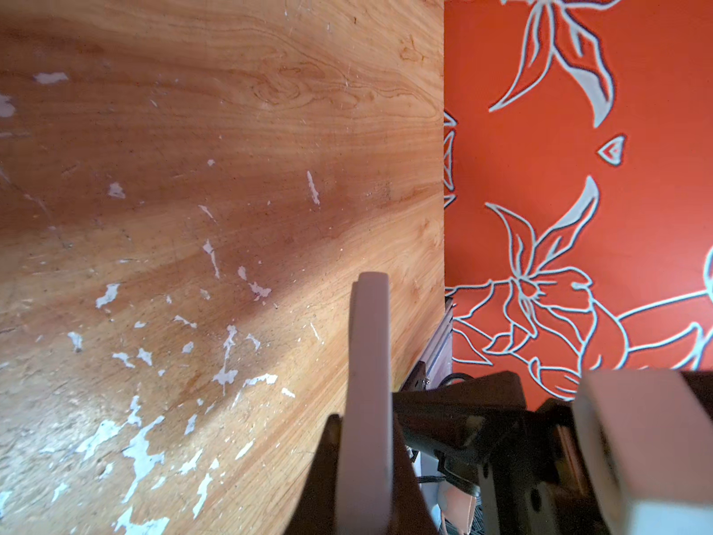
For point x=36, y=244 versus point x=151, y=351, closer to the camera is point x=36, y=244.
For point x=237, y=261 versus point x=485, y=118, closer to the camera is point x=237, y=261.
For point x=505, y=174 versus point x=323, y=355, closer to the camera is point x=323, y=355.
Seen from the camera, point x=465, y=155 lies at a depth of 600 mm.
